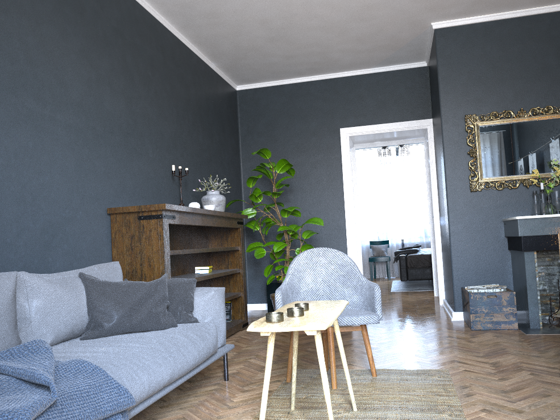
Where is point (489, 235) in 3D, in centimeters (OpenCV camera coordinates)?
(206, 25, 494)

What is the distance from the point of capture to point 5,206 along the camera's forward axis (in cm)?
268

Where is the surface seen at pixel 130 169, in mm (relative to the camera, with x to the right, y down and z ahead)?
(-1172, -318, 3963)

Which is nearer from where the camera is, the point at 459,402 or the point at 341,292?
the point at 459,402

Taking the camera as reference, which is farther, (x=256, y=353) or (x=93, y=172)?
(x=256, y=353)

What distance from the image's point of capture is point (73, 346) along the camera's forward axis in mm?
2407

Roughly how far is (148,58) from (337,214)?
3.10 meters

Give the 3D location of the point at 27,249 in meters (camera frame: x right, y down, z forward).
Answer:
(-1.41, 0.22, 2.81)

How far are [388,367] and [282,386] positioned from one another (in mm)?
760

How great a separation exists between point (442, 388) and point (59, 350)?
1.99m

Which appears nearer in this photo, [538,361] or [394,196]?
[538,361]

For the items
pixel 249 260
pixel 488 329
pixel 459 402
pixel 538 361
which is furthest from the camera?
pixel 249 260

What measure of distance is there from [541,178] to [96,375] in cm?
449

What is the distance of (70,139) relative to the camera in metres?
3.26

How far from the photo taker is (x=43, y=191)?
297cm

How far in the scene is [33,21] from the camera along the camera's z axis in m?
3.00

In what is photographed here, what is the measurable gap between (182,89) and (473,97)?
9.54 feet

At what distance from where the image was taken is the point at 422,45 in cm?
574

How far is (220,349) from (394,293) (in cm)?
505

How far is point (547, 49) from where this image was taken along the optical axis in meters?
4.91

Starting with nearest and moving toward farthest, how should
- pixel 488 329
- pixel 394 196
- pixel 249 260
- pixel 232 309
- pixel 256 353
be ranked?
pixel 256 353, pixel 488 329, pixel 232 309, pixel 249 260, pixel 394 196

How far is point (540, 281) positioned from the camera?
15.7 feet

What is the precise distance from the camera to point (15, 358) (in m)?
1.80
